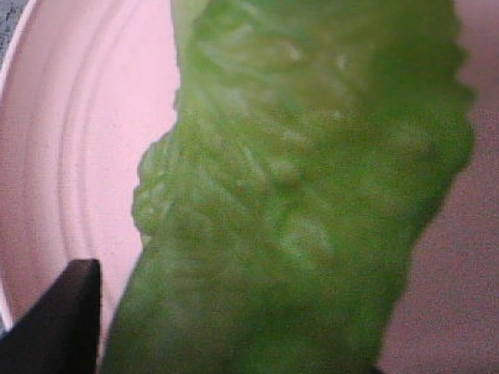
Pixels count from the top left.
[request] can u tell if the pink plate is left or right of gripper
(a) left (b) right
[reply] a
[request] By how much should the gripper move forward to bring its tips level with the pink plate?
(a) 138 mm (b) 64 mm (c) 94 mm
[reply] c
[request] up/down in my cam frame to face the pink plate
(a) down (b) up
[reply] b
